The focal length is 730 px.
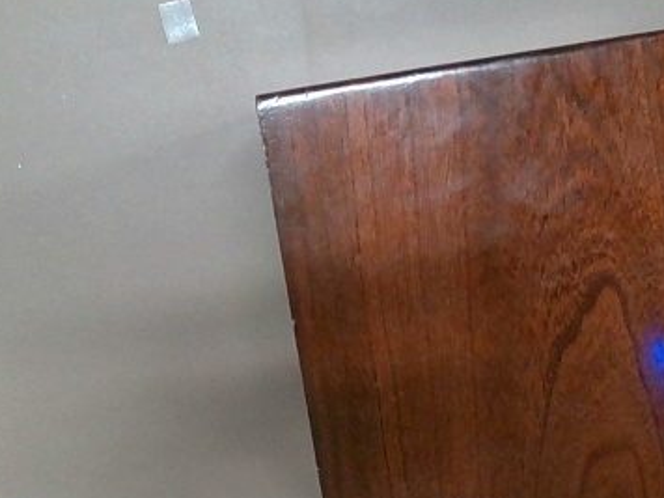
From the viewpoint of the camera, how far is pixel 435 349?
36.7 centimetres

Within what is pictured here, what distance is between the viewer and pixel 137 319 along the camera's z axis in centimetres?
56.7

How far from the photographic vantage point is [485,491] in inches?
14.98

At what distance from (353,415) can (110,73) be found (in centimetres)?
32.6

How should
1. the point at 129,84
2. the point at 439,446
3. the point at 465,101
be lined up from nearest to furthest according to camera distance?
the point at 465,101 < the point at 439,446 < the point at 129,84

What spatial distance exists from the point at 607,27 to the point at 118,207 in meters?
0.39

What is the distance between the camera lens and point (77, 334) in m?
0.57

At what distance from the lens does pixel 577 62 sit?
1.143ft

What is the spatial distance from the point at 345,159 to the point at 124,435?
351 mm

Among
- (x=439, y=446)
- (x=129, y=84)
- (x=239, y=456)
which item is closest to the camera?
(x=439, y=446)

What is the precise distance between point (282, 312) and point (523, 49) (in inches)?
10.67

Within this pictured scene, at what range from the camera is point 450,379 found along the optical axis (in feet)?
1.21

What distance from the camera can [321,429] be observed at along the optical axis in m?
0.37

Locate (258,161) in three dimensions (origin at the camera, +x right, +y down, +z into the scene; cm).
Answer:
(-5.7, -6.7, 55.2)

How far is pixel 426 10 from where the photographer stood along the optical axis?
54.1cm

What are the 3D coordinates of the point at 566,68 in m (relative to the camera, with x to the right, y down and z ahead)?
(0.110, -0.086, 0.349)

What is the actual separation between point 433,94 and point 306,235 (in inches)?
3.58

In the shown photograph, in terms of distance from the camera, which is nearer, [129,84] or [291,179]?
[291,179]

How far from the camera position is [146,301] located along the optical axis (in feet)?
1.85

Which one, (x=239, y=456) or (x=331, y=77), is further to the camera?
(x=239, y=456)

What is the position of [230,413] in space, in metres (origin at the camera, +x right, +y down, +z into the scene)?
(-0.083, 0.133, 0.582)

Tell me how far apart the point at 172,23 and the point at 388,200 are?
273 millimetres

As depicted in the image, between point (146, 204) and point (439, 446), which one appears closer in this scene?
point (439, 446)
